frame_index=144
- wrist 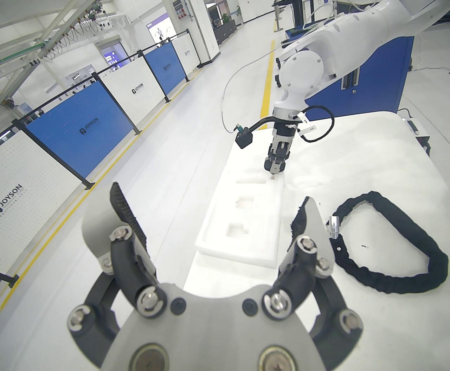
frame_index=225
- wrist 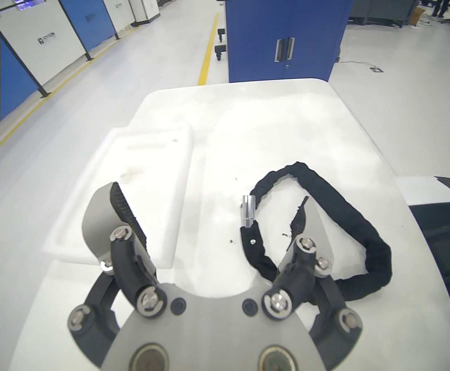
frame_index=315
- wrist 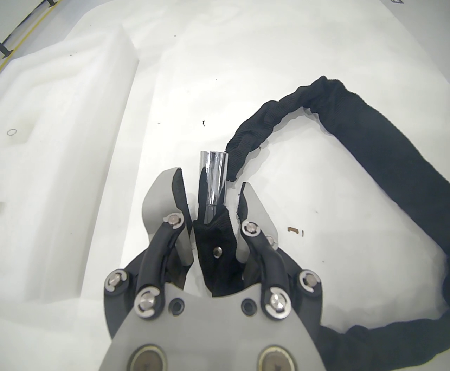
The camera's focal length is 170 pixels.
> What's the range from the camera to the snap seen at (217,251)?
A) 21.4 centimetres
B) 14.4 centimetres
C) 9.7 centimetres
C
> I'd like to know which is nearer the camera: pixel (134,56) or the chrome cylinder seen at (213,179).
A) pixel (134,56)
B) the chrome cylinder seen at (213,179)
B
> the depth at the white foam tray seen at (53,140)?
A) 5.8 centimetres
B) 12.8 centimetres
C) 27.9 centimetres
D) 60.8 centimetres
B
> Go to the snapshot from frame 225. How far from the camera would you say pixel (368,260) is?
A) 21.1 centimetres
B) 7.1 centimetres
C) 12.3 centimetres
A
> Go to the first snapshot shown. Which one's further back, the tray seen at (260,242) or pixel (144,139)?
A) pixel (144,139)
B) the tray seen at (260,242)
A
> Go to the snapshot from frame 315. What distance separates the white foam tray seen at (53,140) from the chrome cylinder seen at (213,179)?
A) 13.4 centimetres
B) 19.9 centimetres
A
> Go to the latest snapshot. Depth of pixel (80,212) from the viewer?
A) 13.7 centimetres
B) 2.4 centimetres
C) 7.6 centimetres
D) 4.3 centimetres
A
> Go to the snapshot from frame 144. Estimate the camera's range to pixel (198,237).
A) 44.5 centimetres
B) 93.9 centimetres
A
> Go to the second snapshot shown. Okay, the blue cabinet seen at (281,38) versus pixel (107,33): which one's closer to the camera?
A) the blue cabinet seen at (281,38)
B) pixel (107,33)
A
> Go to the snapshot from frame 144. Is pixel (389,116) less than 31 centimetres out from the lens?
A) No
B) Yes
A
